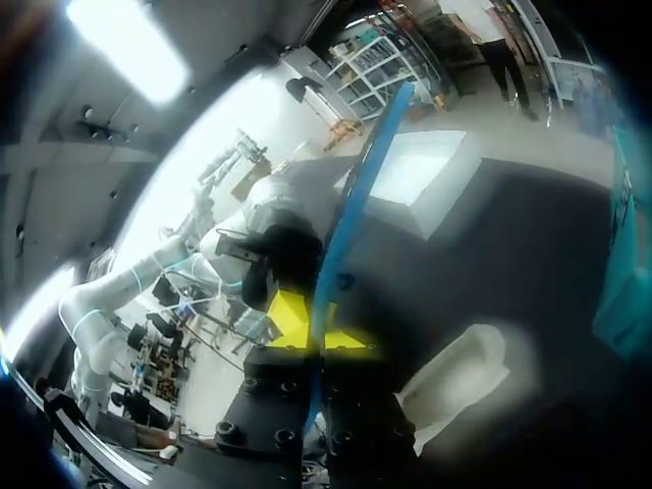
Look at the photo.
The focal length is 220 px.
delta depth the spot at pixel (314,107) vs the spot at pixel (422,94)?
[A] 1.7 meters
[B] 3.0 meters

[A]

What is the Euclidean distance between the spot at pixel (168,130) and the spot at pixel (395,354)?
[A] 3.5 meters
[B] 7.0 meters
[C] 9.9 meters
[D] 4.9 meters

[D]

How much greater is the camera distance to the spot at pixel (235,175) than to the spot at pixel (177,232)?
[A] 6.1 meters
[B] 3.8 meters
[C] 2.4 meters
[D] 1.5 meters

[C]

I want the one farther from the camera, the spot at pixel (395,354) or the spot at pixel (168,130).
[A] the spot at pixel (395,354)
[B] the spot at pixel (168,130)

[B]

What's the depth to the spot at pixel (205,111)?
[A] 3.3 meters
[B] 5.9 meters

[A]

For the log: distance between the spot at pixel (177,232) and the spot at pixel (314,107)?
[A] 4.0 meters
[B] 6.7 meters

[A]

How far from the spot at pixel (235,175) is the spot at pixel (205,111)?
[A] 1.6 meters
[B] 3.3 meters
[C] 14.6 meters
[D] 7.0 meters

[A]

